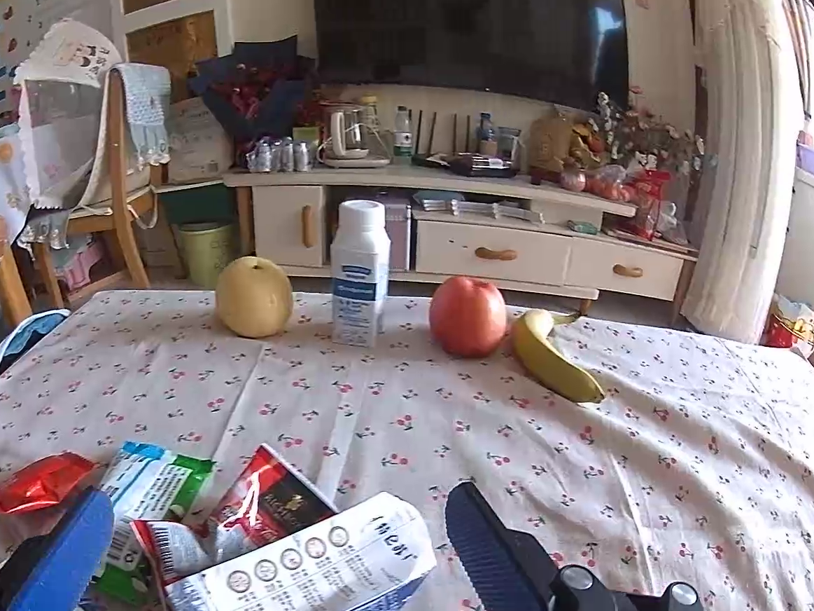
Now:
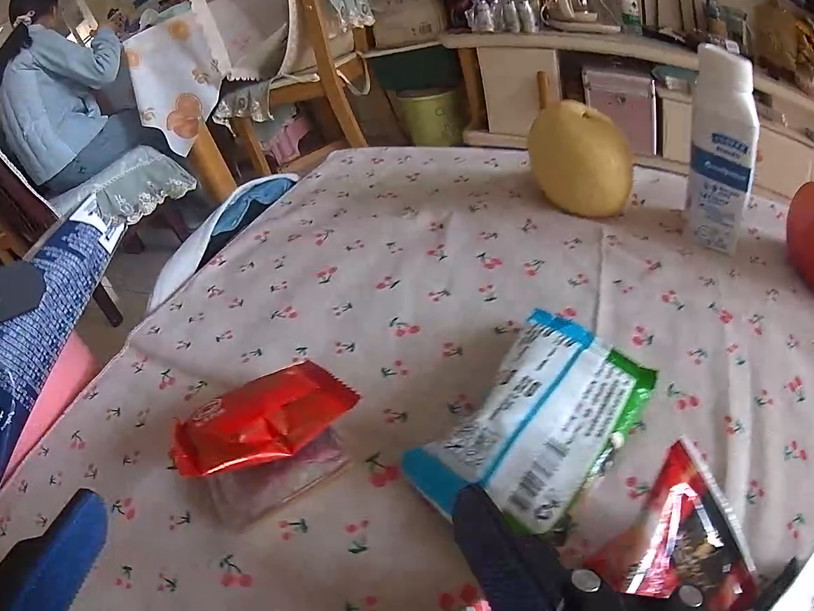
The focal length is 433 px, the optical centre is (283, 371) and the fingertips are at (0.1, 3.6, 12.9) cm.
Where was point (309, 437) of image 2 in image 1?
[66, 491]
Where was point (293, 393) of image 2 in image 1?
[57, 466]
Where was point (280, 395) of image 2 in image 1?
[49, 467]
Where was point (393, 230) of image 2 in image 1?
[121, 355]
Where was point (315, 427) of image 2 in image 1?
[69, 485]
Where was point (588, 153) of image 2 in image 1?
[250, 293]
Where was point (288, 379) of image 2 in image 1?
[55, 460]
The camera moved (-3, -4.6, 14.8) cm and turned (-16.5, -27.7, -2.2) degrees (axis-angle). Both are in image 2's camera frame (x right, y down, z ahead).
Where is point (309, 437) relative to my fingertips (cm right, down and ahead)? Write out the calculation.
Match in image 1: (66, 491)
Lens distortion: too large to triangulate
Estimated depth: about 17.6 cm
Right of the camera = (x - centre x) * depth / focal length = (309 - 283) * 17.6 / 433 = 1.1 cm
Down from the camera = (y - centre y) * depth / focal length = (437 - 371) * 17.6 / 433 = 2.7 cm
From the fingertips = (right, down, depth) - fingertips = (1.1, 2.7, 17.6) - (0.1, 3.6, 12.9) = (1.0, -0.9, 4.7) cm
Would the fingertips close on that exact spot? no
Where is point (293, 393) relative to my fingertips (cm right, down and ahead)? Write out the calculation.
Match in image 1: (57, 466)
Lens distortion: too large to triangulate
Estimated depth: about 19.3 cm
Right of the camera = (x - centre x) * depth / focal length = (293 - 283) * 19.3 / 433 = 0.4 cm
Down from the camera = (y - centre y) * depth / focal length = (393 - 371) * 19.3 / 433 = 1.0 cm
From the fingertips = (right, down, depth) - fingertips = (0.4, 1.0, 19.3) - (0.1, 3.6, 12.9) = (0.3, -2.6, 6.4) cm
Would the fingertips close on that exact spot? no
